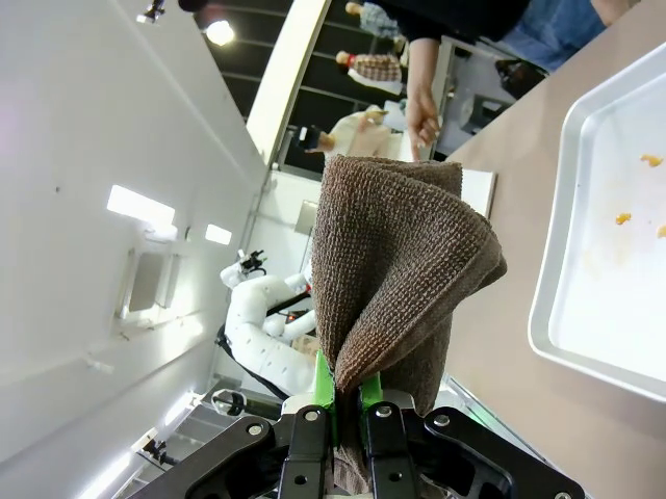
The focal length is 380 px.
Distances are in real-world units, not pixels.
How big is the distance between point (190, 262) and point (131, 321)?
3.874ft

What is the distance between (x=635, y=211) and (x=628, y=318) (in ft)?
0.384

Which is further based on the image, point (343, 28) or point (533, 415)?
point (343, 28)

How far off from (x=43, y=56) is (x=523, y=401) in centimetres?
214.4

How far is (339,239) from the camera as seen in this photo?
4.82 inches

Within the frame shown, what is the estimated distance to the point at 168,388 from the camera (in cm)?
406.5

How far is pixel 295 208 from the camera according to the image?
242.39 inches

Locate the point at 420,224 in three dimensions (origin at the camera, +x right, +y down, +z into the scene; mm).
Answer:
(27, -10, 117)

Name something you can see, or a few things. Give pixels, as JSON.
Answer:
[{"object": "brown towel", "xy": [395, 271]}]

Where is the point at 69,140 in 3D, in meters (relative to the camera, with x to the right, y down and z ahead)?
(-1.459, -0.638, 1.677)

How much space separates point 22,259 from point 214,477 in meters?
2.169

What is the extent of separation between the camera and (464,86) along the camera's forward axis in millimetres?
3696

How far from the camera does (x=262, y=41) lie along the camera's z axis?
18.192 ft

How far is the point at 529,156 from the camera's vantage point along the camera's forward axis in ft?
2.029

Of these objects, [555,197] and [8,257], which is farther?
[8,257]

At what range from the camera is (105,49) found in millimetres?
1664

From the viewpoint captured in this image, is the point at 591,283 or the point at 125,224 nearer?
the point at 591,283

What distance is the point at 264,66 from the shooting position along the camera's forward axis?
220.89 inches
